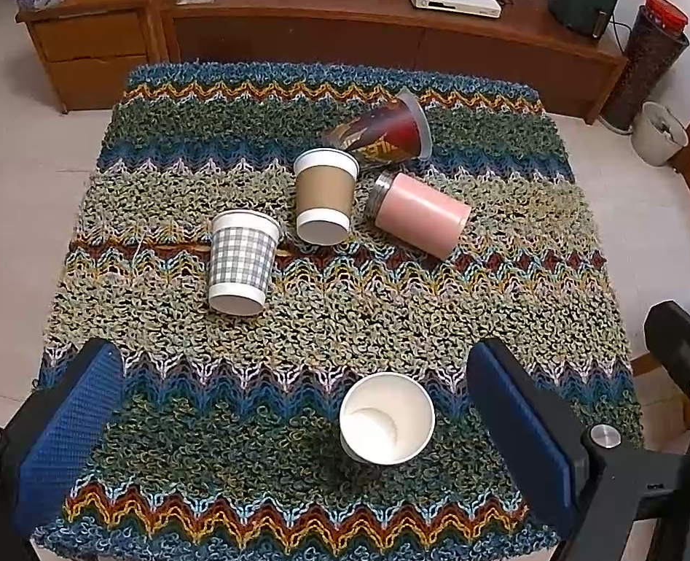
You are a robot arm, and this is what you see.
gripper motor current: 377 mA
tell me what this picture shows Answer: a robot gripper is over a striped, zigzag-patterned cloth with several cups and a pink tumbler on it.
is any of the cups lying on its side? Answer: yes, one of them is tipped over.
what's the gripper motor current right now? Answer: 377 mA
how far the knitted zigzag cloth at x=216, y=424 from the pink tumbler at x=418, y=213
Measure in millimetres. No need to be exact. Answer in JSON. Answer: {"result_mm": 284}
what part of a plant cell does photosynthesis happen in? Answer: the chloroplast
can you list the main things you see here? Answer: some cups, a tumbler, a patterned cloth, gripper fingers
